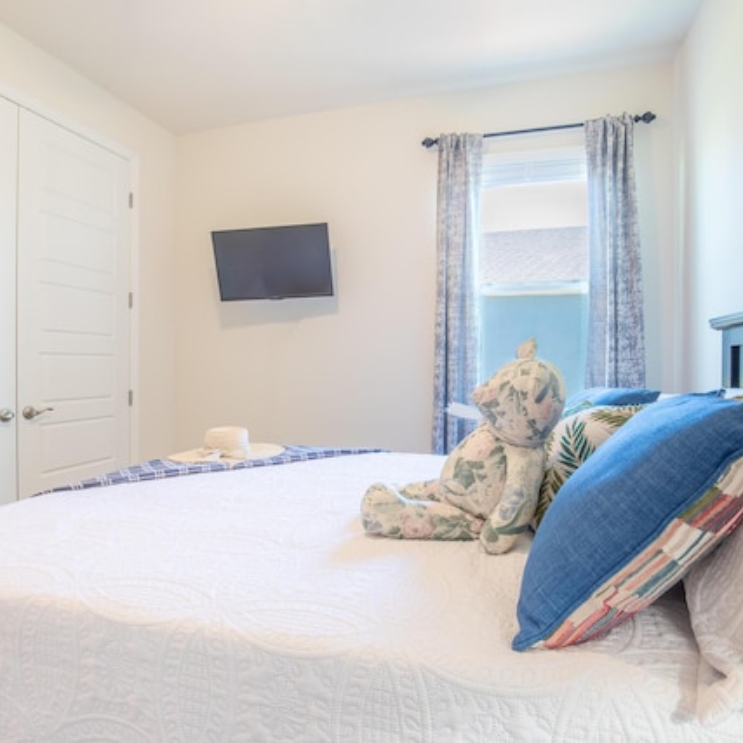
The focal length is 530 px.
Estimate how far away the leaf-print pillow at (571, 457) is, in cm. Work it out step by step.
Opposite edges: (641, 405), (534, 527)
Physical span ≈ 35.3 cm
Span in pixels = √((641 - 534)² + (527 - 405)²) = 162 px
Depth = focal length · physical span / span in pixels = 530 · 35.3 / 162 = 115.5 cm
